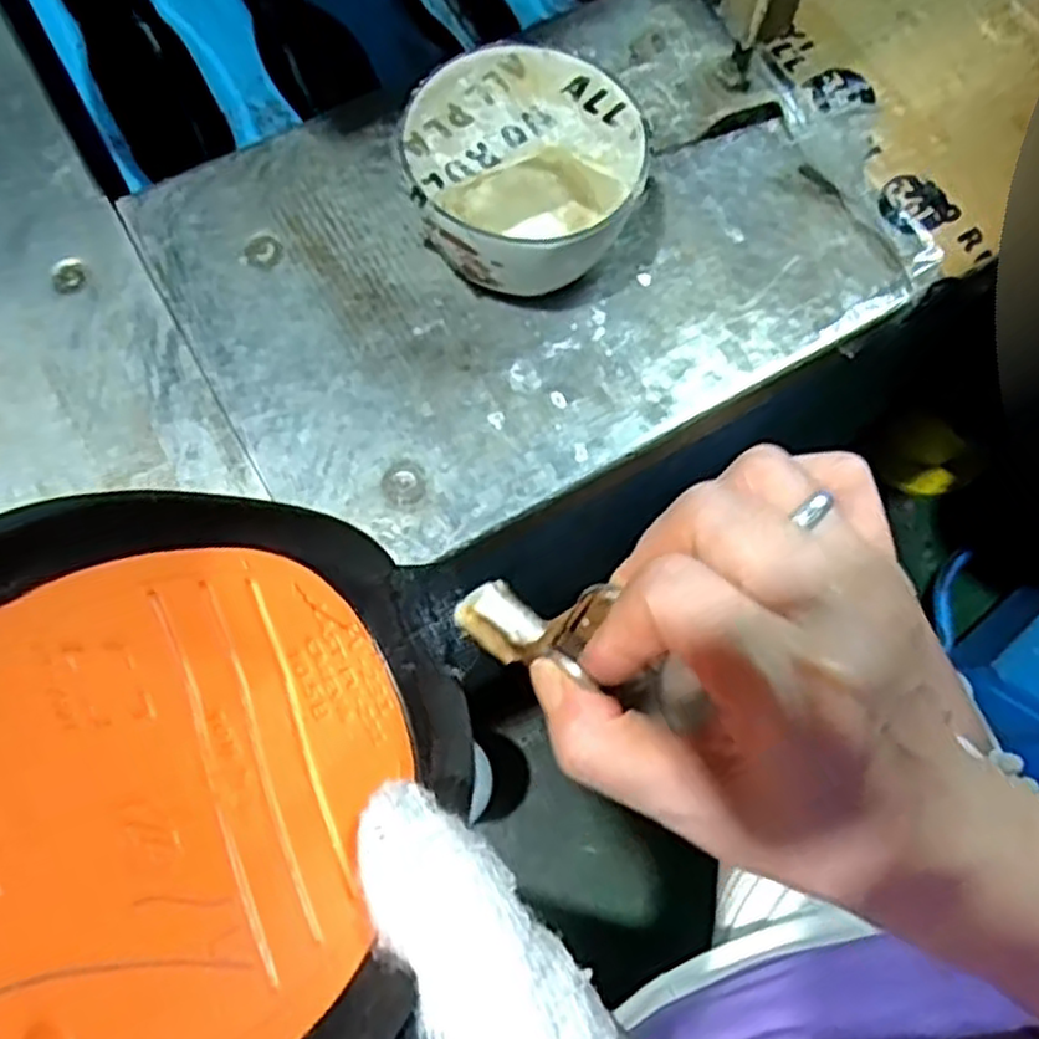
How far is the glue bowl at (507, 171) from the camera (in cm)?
41.1
